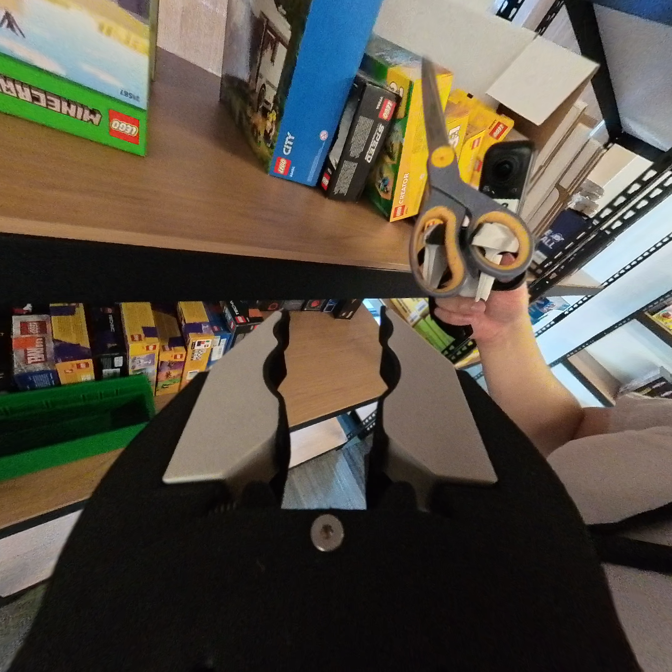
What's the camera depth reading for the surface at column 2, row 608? 74.3 cm
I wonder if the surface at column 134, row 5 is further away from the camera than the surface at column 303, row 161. No
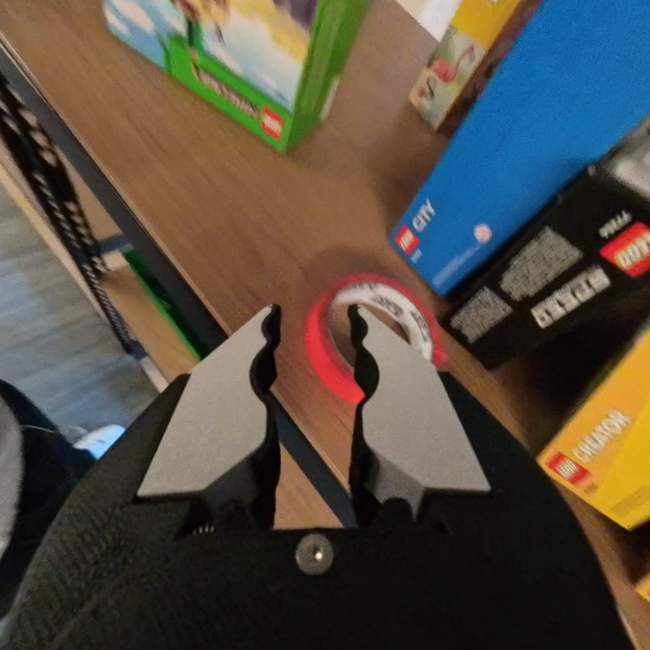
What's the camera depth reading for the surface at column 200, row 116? 28.6 cm
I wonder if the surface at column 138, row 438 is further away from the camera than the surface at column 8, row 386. No
